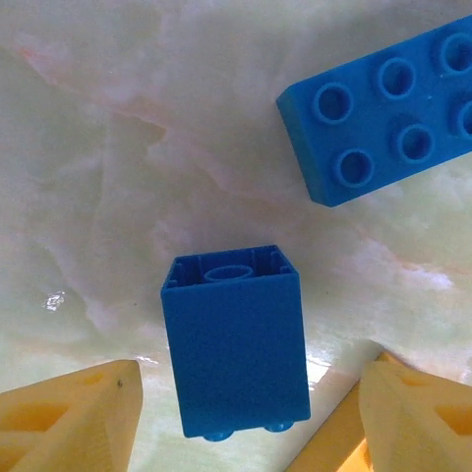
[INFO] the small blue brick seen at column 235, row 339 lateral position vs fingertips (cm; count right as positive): -0.3
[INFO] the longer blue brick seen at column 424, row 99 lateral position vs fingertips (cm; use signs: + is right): 4.2
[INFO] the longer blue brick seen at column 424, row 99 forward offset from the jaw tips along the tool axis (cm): 3.1
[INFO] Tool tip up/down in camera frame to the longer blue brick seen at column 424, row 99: up
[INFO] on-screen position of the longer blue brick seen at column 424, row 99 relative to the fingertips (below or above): above
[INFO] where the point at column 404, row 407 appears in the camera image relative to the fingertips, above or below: below
